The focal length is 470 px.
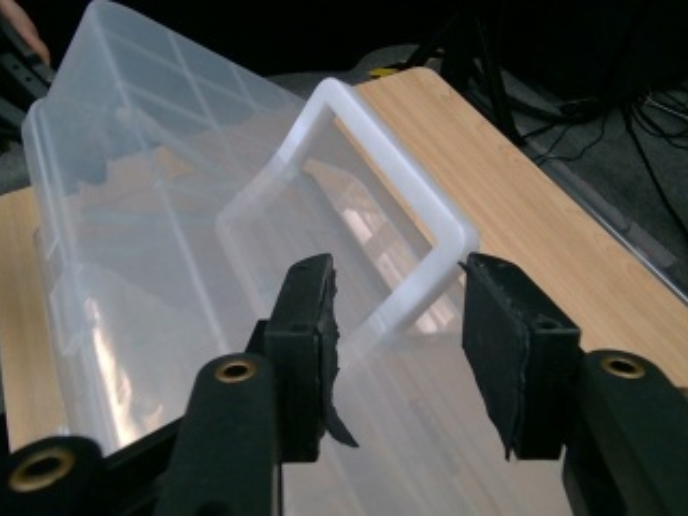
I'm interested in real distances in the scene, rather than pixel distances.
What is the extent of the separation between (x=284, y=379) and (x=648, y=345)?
0.468 metres

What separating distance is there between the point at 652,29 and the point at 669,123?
43.9cm

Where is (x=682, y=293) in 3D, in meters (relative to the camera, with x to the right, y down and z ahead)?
(0.914, 0.096, 1.220)

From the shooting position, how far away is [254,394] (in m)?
0.063

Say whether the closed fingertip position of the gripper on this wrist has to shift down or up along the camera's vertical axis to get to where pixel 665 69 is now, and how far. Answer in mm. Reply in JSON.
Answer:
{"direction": "up", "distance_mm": 664}

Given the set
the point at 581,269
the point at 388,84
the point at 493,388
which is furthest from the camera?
the point at 388,84

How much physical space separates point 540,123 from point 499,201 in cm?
126.3

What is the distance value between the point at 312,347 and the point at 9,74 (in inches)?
12.93

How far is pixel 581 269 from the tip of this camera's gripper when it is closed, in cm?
43.6

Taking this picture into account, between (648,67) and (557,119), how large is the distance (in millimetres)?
313

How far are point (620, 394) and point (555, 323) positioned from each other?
1.4 centimetres

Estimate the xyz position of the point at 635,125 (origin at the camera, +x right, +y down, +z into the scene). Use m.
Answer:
(1.037, -0.471, 1.616)

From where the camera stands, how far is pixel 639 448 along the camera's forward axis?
2.02 inches

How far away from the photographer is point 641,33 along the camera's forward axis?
51.98 inches

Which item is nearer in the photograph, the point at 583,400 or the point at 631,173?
the point at 583,400

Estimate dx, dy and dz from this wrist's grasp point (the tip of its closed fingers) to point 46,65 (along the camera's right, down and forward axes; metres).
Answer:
(-0.204, -0.130, 0.193)

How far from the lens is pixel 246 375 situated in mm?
68

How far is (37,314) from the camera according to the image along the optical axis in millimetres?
450

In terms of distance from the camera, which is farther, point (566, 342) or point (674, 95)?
point (674, 95)

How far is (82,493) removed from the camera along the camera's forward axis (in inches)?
2.00

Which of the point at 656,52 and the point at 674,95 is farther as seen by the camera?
the point at 674,95

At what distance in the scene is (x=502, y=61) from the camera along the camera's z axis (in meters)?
1.796

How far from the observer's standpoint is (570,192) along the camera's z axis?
1435 millimetres

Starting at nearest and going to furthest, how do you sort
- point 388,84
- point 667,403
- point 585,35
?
point 667,403 < point 388,84 < point 585,35

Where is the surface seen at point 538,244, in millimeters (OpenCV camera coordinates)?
(211, -15, 499)

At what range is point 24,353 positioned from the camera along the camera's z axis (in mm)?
427

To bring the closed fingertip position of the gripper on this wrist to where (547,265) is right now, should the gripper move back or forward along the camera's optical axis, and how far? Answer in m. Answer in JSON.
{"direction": "forward", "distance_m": 0.371}
